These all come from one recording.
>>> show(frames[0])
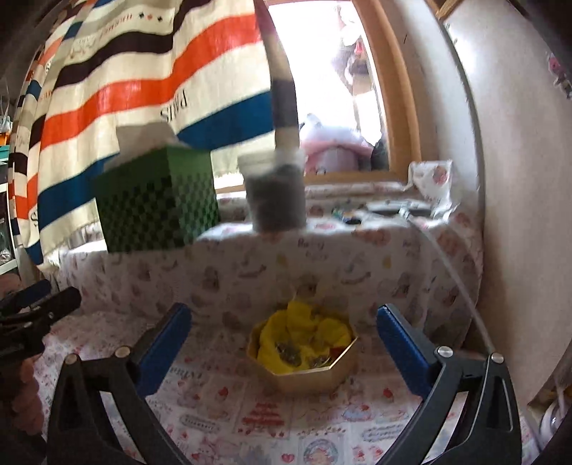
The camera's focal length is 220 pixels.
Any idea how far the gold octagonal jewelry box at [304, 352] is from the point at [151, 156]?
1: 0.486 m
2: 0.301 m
2
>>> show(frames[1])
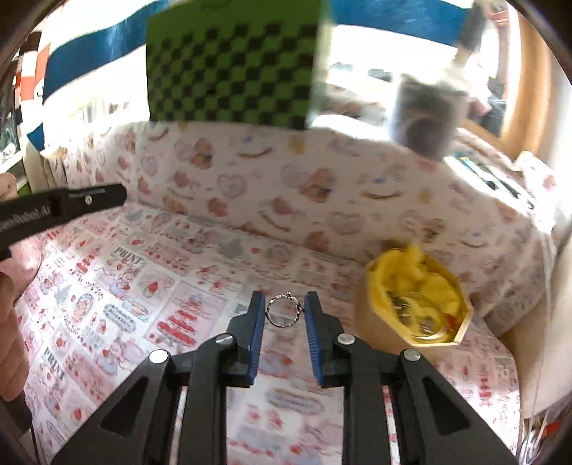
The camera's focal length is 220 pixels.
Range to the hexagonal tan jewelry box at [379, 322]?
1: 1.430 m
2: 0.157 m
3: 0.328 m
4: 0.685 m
2
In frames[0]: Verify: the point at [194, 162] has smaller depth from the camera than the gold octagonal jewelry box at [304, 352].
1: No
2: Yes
1
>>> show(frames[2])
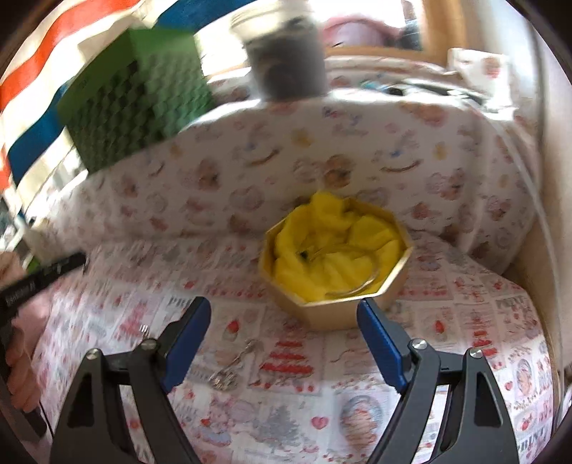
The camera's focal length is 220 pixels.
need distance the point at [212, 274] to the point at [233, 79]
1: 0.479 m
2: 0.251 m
2
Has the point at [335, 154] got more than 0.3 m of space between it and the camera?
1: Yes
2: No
2
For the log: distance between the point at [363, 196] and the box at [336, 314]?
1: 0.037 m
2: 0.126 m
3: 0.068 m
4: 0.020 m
2
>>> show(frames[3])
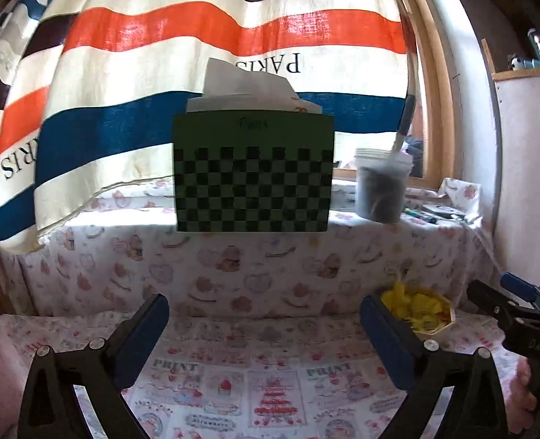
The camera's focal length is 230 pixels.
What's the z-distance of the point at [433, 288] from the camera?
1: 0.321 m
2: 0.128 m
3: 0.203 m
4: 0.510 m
1
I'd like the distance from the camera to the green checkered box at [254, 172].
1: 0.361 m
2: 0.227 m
2
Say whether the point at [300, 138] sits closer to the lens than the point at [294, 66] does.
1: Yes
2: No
1
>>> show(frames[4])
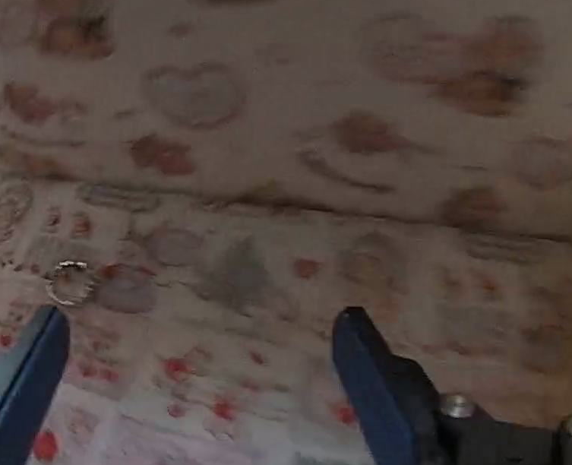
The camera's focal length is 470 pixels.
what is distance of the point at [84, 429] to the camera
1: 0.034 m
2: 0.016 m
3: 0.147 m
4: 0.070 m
3
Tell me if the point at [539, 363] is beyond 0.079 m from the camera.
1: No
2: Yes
2
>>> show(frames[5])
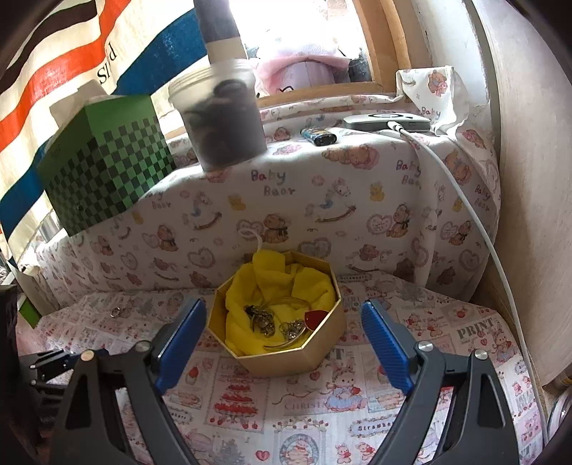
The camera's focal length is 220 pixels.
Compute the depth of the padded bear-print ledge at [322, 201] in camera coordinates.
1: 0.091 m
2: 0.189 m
2
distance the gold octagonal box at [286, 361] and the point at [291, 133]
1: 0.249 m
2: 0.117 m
1
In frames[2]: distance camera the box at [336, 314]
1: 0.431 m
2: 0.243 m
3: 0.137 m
3
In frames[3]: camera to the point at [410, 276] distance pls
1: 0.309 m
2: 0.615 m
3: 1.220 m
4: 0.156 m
1
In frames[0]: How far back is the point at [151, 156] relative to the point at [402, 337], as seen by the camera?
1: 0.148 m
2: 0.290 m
1
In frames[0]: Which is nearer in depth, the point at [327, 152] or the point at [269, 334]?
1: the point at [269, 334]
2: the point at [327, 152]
1
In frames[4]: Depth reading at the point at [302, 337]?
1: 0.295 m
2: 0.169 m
2
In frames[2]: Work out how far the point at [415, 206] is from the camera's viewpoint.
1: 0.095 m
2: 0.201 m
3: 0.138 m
2
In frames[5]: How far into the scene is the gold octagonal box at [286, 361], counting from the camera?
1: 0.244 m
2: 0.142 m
2
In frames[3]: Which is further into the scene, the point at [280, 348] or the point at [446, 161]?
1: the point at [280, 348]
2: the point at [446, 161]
2
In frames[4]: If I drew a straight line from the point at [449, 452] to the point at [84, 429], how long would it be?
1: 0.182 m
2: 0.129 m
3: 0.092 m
2
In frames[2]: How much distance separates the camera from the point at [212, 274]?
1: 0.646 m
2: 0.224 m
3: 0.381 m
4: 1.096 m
2
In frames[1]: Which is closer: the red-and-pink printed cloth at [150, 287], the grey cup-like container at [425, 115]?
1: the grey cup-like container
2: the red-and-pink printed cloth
1
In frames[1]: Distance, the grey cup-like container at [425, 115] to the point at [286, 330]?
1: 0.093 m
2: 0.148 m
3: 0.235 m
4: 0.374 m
3
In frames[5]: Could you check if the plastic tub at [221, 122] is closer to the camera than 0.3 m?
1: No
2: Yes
2
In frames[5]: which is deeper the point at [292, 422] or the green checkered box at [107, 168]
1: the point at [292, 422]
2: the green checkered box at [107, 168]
2
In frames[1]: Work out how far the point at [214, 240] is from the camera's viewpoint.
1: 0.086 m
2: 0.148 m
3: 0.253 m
3
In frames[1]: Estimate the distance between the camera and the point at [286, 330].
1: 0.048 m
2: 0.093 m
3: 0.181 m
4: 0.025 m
3
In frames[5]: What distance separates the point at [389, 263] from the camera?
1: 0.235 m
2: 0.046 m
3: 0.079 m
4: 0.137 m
1
